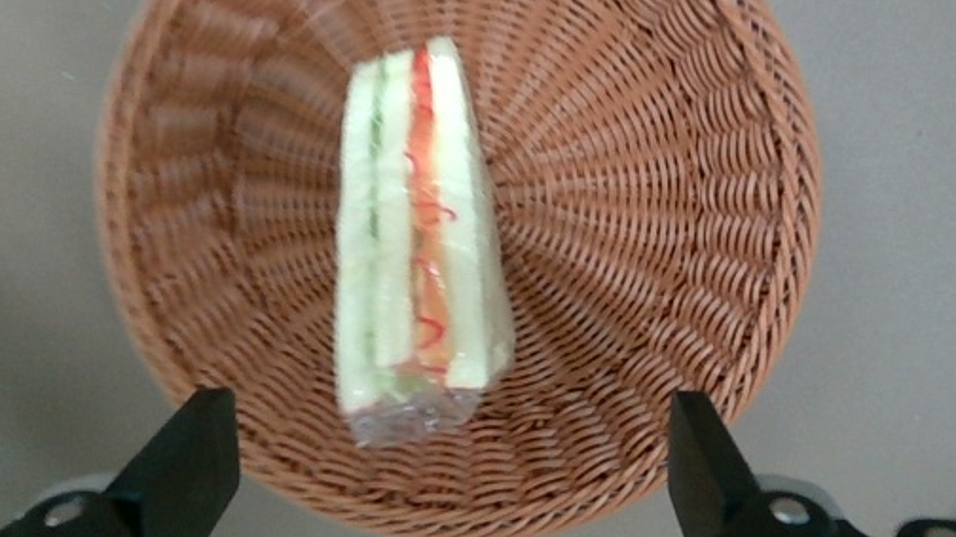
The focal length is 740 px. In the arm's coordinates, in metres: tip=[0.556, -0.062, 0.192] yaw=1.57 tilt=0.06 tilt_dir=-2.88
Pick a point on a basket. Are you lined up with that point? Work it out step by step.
Basket: at (649, 137)
Going straight down, the gripper lands at: (480, 293)
Offset right in the image: about 0.074 m
Offset up in the image: about 0.045 m
Image right, in the arm's axes = (cos(yaw), sin(yaw)) = (cos(1.57), sin(1.57)) = (0.001, 1.000)
Image up, in the arm's axes = (-sin(yaw), cos(yaw)) = (-1.000, 0.001)
Move = offset right * image right + offset up * image up = 0.074 * (0.001, 1.000) + 0.045 * (-1.000, 0.001) = (-0.045, 0.074) m
Target = tip + move = (0.556, -0.062) + (-0.045, 0.074) = (0.511, 0.012) m
Distance to move = sqrt((-0.045)^2 + 0.074^2) = 0.087 m
Lined up (within 0.02 m)? 0.087 >= 0.02, so no
